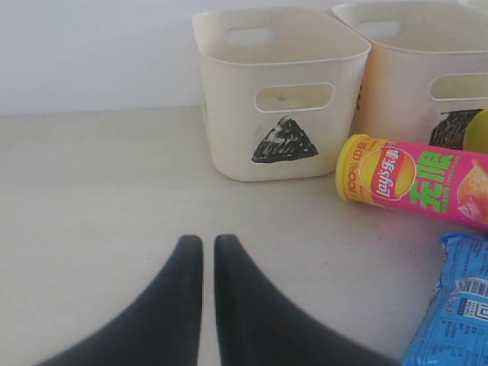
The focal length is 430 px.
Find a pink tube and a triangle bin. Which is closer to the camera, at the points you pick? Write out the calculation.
Pink tube: at (416, 179), depth ≈ 34.6 cm
Triangle bin: at (234, 142), depth ≈ 46.2 cm
Comparison: 34.6 < 46.2
Closer: pink tube
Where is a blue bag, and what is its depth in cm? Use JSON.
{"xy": [457, 326], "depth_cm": 25.3}
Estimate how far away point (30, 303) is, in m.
0.350
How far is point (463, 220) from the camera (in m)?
0.326
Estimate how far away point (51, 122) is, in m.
0.650
